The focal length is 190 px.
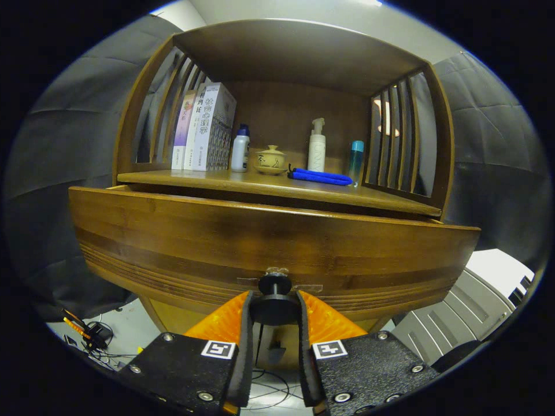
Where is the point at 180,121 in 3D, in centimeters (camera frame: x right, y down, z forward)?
(-22.3, -23.4, 35.7)

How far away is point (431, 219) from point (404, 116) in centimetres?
28.4

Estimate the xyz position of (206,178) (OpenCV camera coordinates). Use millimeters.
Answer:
(-95, -46, 238)

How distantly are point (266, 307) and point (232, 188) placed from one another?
0.530 feet

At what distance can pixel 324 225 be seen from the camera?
5.35 inches

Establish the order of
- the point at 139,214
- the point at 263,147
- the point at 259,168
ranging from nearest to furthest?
the point at 139,214 < the point at 259,168 < the point at 263,147

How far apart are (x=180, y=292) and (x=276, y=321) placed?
0.325ft

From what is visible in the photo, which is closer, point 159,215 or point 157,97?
point 159,215

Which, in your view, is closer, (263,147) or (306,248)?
(306,248)

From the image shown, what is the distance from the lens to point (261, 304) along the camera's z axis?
0.113 metres

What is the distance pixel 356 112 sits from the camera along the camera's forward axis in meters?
0.504

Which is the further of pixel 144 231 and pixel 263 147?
pixel 263 147

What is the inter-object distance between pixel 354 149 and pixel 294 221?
413 millimetres

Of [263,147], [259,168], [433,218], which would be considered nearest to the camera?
[433,218]

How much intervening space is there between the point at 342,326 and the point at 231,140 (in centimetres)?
56.6

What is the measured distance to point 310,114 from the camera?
0.509 metres

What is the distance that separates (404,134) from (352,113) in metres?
0.241

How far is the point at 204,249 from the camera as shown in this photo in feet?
0.461

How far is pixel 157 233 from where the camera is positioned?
13.8 centimetres

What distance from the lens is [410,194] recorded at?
12.47 inches

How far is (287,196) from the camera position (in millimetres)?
227

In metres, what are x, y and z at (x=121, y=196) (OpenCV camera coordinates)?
(-0.143, -0.014, 0.129)

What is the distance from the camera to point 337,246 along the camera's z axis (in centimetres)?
14.0
